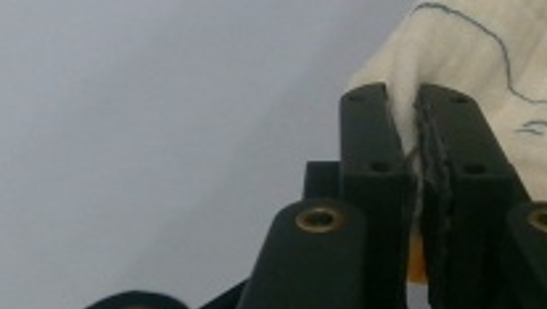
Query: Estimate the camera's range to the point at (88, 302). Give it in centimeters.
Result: 15 cm
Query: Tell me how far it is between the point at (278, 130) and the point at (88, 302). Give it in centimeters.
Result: 7 cm
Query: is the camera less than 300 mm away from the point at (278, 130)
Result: yes
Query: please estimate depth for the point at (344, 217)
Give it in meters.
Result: 0.08 m
